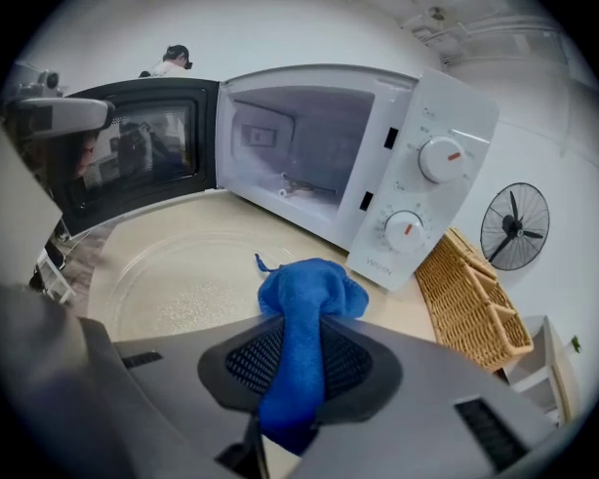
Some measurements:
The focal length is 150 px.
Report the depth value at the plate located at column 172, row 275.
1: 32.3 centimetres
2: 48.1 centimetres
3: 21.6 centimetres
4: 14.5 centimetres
4
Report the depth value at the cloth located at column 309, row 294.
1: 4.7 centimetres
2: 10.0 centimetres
2
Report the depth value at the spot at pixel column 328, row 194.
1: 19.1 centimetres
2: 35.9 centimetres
2
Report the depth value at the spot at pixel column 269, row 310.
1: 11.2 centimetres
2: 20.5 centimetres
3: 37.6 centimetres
1
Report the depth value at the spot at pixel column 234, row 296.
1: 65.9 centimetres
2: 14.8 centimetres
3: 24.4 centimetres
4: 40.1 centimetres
2
